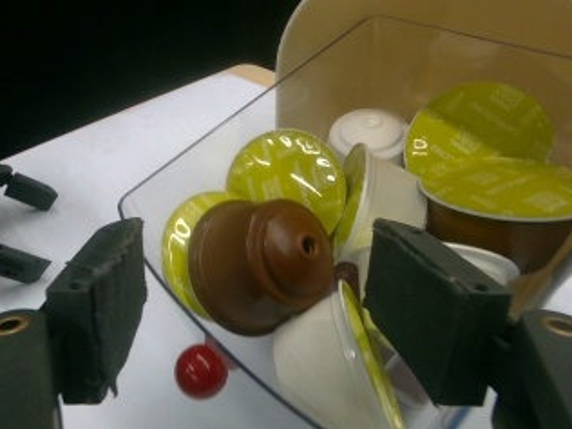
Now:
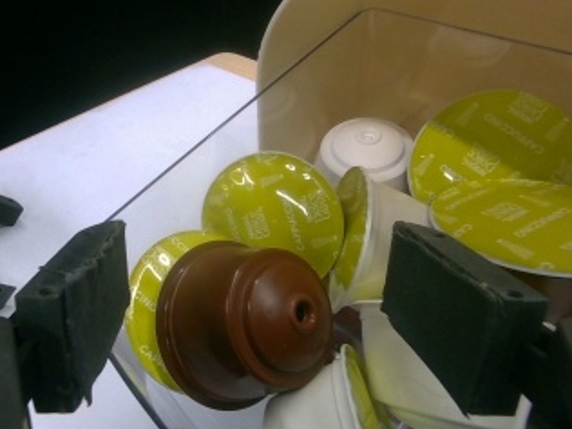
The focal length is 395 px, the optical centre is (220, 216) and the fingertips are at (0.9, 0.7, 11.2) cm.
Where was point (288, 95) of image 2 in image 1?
[303, 89]
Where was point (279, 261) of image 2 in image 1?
[287, 208]
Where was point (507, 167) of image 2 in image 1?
[488, 147]
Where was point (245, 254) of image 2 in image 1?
[262, 202]
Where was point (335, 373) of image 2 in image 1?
[334, 301]
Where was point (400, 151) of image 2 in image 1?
[399, 134]
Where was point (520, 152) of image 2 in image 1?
[499, 135]
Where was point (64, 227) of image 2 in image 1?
[92, 213]
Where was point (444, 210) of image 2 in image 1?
[431, 178]
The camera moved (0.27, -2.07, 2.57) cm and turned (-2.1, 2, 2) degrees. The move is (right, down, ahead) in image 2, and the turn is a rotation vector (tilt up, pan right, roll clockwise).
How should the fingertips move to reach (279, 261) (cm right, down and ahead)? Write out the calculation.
Match in image 1: (287, 208)
Lens distortion: small
Corrected for the turn = (287, 208) rotated by (2.1, -2, -2) degrees = (272, 191)
Disparity in y = 191 - 261 = -70 px
Pixels from centre = 191 - 216 = -25 px
Depth = (focal length * move down - pixels from centre * move ahead) / disparity = (395 * (-2.07) - (-25) * 2.57) / (-70) = (-817.65 - (-64.25)) / (-70) = -753.4 / (-70) = 10.8 cm
Right of the camera = (x - centre x) * depth / focal length = (279 - 220) * 10.8 / 395 = 1.6 cm
Down from the camera = (y - centre y) * depth / focal length = (261 - 216) * 10.8 / 395 = 1.2 cm
Offset = (right, down, depth) - fingertips = (1.6, 1.2, 10.8) - (0.9, 0.7, 11.2) = (0.7, 0.5, -0.4) cm
Between the fingers? yes
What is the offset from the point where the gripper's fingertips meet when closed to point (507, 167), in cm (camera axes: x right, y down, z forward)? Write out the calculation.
Match in image 1: (488, 147)
Lens distortion: small
Corrected for the turn = (488, 147) rotated by (2.1, -2, -2) degrees = (467, 125)
Disparity in y = 125 - 167 = -42 px
Pixels from centre = 125 - 216 = -91 px
Depth = (focal length * move down - pixels from centre * move ahead) / disparity = (395 * (-2.07) - (-91) * 2.57) / (-42) = (-817.65 - (-233.87)) / (-42) = -583.78 / (-42) = 13.9 cm
Right of the camera = (x - centre x) * depth / focal length = (507 - 220) * 13.9 / 395 = 10.1 cm
Down from the camera = (y - centre y) * depth / focal length = (167 - 216) * 13.9 / 395 = -1.7 cm
Offset = (right, down, depth) - fingertips = (10.1, -1.7, 13.9) - (0.9, 0.7, 11.2) = (9.2, -2.4, 2.7) cm
Between the fingers? no
